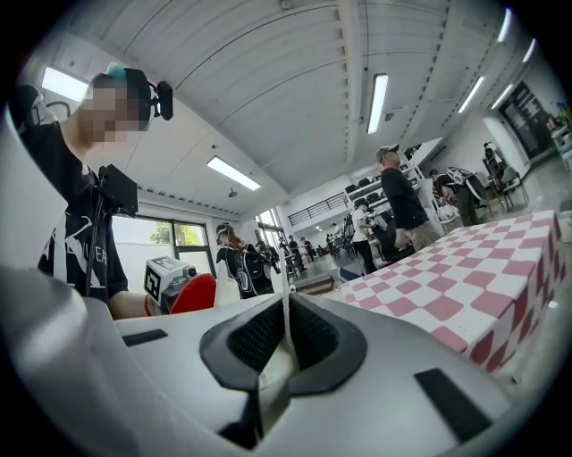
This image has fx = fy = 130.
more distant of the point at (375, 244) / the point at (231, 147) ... point at (375, 244)
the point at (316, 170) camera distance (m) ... 3.49
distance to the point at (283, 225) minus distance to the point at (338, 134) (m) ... 2.84
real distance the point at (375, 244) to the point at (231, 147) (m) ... 2.92
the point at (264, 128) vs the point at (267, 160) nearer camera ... point at (264, 128)
